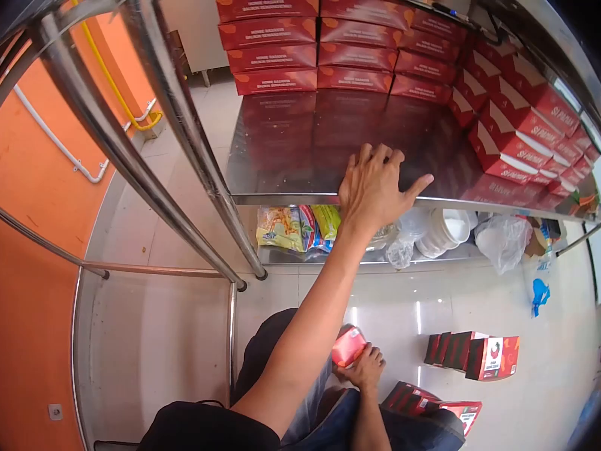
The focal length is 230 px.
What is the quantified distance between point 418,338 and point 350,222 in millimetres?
695

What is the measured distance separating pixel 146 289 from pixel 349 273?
0.791 metres

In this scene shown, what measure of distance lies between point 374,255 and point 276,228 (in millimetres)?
315

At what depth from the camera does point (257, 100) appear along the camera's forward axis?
1.510ft

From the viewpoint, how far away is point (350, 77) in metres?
0.431

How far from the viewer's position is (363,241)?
29.2cm

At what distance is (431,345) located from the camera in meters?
0.637

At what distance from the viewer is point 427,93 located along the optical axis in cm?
44.2

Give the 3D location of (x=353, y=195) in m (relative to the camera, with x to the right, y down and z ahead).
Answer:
(0.073, -0.041, 0.312)

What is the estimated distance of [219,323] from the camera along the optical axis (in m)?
0.702

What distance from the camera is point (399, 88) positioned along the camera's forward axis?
0.445 m

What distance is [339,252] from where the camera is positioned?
0.296 metres

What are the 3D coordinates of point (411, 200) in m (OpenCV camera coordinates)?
(0.155, -0.036, 0.298)

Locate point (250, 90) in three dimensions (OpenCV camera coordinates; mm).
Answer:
(-102, -294, 434)

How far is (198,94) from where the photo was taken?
1247 millimetres
